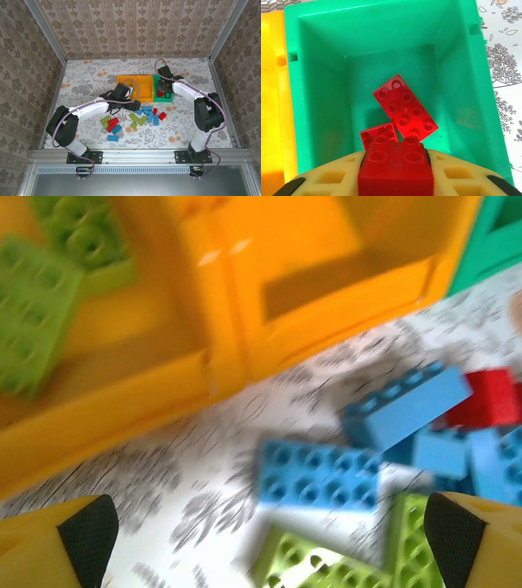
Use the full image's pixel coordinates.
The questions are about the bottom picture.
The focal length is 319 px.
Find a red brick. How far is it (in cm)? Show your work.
Location: (490, 399)
Edges: (475, 372), (484, 427)
Size in the image = sqrt((484 - 475)^2 + (427 - 372)^2) = 56 px
Actual size: about 3.2 cm
Depth = focal length * actual size / size in the image = 319 * 3.2 / 56 = 18.2 cm
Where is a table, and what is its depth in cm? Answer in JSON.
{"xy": [164, 474], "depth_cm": 16.0}
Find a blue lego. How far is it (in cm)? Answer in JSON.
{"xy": [322, 474], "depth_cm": 15.8}
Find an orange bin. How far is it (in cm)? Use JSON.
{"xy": [115, 412], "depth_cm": 12.3}
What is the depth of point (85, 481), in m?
0.151
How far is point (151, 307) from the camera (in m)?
0.165
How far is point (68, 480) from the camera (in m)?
0.150
